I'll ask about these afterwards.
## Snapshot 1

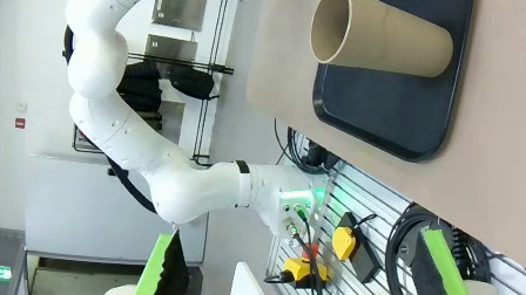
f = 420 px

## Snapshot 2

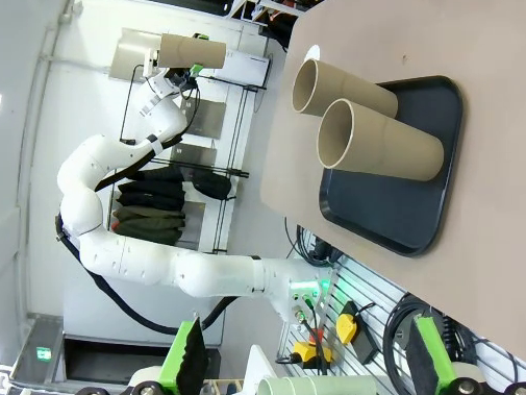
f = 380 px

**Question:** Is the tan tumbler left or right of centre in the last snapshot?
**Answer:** right

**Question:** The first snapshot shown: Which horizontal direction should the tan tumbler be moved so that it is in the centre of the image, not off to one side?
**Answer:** left

